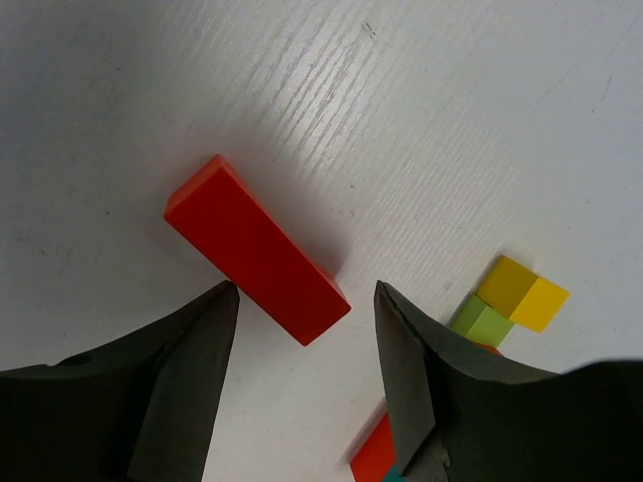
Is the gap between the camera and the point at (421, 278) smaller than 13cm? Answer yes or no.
no
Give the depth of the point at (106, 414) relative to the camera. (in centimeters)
roughly 6.1cm
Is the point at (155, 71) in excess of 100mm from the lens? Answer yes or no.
yes
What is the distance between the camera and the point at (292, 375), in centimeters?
roughly 19.3cm
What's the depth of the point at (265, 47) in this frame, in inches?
roughly 5.3in
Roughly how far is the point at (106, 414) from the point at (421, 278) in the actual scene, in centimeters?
roughly 15.3cm
